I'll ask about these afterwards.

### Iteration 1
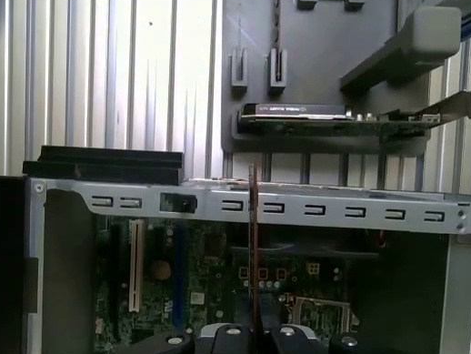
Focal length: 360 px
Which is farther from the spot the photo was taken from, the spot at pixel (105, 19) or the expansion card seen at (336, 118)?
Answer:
spot at pixel (105, 19)
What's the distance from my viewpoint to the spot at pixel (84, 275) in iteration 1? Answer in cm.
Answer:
32.0

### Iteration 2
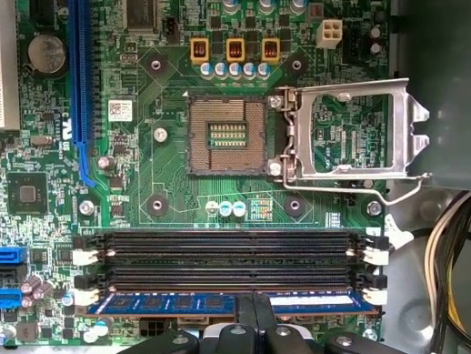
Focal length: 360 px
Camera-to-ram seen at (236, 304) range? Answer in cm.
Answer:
14.9
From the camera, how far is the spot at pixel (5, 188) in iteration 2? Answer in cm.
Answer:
19.4
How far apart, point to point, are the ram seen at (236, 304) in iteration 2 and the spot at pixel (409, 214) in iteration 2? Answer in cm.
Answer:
12.0
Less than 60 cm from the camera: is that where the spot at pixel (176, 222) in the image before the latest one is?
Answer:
yes
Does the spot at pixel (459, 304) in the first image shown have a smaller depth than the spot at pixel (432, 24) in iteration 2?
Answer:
no
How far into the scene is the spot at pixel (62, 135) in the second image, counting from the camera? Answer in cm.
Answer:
19.4
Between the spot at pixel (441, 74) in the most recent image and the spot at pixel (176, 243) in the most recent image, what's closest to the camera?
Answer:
spot at pixel (441, 74) in the most recent image
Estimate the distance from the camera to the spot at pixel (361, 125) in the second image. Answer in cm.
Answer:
19.7
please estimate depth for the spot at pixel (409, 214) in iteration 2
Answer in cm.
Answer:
20.8
